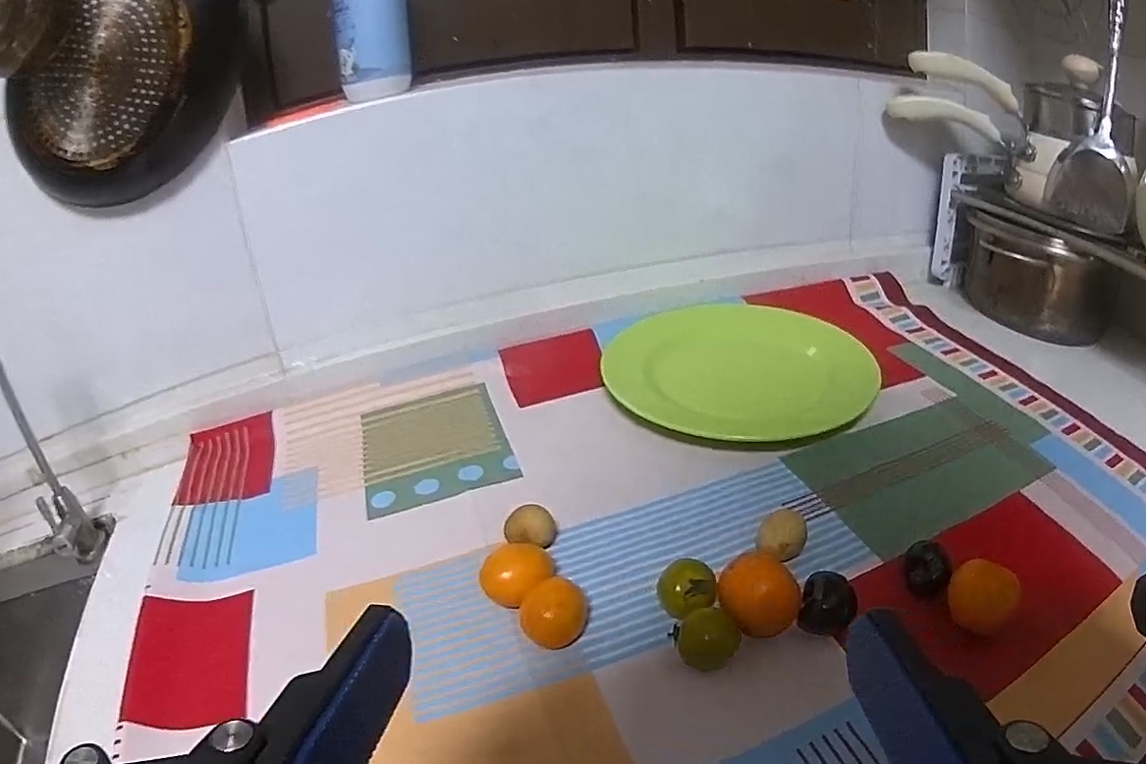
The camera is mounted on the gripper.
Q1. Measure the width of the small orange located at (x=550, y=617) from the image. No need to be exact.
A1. 3 cm

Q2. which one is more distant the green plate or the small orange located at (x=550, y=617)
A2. the green plate

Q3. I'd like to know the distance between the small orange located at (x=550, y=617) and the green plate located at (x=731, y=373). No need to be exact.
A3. 27 cm

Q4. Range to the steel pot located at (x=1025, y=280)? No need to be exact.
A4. 50 cm

